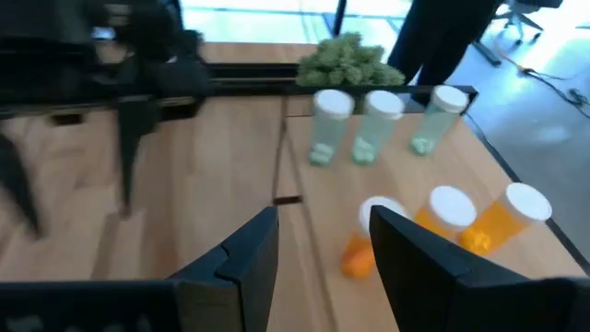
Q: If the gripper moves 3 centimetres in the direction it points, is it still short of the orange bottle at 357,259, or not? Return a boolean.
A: true
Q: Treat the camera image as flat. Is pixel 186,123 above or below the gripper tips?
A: above
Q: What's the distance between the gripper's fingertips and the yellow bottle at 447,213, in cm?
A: 8.6
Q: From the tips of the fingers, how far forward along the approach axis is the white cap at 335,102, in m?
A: 0.117
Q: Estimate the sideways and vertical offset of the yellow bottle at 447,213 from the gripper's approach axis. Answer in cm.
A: 6.8 to the right; 2.5 down
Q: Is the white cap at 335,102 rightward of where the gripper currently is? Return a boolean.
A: true
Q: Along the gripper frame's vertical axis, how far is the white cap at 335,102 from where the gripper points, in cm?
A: 2.3 up
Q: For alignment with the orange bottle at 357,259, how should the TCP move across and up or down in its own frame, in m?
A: 0.024 to the right; 0.062 down
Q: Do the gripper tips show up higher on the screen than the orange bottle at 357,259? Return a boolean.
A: true
